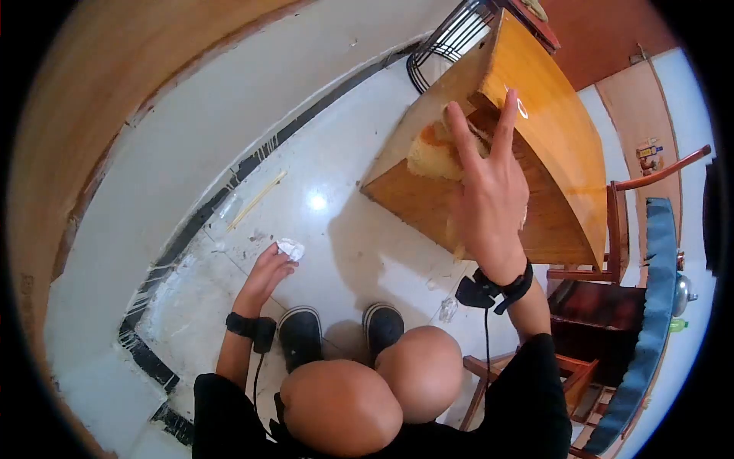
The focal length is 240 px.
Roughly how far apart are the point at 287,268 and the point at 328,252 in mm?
172

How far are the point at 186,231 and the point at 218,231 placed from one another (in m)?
0.101

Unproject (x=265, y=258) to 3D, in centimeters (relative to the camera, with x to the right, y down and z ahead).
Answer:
(-18.3, 7.5, 40.8)

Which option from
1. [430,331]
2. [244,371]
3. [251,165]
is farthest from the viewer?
[251,165]

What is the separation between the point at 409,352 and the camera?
0.242 metres

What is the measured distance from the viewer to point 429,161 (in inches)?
9.92

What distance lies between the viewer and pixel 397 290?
0.654 m

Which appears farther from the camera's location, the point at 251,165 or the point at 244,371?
the point at 251,165

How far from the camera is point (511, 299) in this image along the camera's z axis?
22.9 centimetres

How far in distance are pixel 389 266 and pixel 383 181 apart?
270mm

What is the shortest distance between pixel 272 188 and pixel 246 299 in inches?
12.29

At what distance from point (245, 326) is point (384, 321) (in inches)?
13.87

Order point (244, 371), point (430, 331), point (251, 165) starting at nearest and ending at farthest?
point (430, 331) → point (244, 371) → point (251, 165)

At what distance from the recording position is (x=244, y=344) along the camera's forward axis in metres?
0.345

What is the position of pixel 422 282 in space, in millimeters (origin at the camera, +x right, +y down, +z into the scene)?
(180, 198, 689)

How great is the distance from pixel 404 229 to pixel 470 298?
0.435 metres

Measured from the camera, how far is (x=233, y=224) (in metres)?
0.537

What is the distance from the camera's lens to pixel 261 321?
1.207ft

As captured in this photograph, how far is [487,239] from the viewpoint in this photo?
0.676ft

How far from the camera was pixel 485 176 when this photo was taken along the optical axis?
18.8cm

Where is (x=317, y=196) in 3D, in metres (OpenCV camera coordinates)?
(-0.123, -0.056, 0.611)

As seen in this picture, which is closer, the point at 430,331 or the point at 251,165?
the point at 430,331
